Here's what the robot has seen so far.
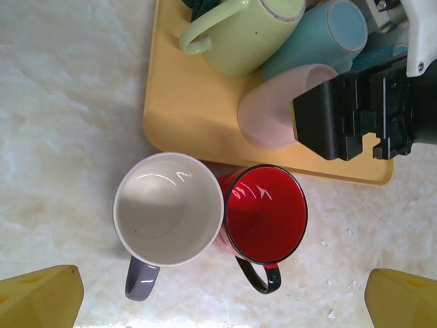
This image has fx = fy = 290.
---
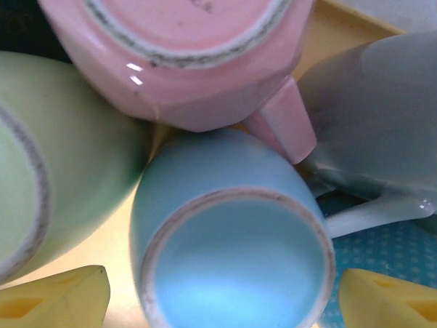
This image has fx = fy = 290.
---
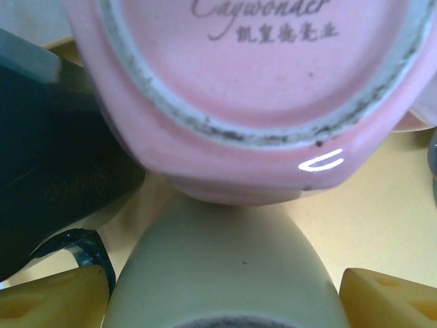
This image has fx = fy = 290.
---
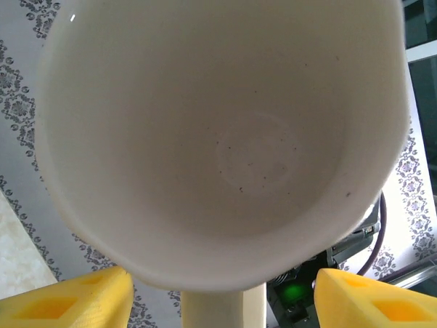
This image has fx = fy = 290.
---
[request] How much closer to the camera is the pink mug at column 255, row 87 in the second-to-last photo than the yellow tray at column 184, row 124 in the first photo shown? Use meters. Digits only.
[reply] 0.274
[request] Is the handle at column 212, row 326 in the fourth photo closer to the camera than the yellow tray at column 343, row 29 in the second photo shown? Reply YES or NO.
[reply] YES.
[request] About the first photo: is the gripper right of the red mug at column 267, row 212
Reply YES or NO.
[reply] NO.
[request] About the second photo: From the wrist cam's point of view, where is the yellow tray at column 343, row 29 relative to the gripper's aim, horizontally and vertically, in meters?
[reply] 0.071 right, 0.077 up
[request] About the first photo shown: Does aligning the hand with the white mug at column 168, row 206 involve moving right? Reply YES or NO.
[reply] NO.
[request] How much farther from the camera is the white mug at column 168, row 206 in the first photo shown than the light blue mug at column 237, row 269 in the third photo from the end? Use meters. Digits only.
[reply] 0.219
